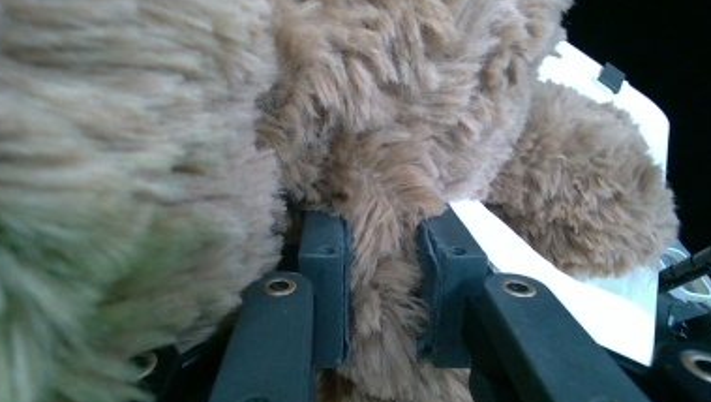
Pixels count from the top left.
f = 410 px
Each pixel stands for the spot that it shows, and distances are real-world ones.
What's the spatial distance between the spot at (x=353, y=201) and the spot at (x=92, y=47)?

Roughly 0.055 m.

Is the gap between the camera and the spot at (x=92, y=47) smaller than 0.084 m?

Yes.

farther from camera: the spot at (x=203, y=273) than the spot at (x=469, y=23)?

No.

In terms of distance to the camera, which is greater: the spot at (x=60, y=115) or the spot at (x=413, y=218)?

The spot at (x=413, y=218).

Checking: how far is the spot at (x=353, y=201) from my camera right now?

Roughly 0.091 m.

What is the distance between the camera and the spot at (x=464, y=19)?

Roughly 0.089 m.

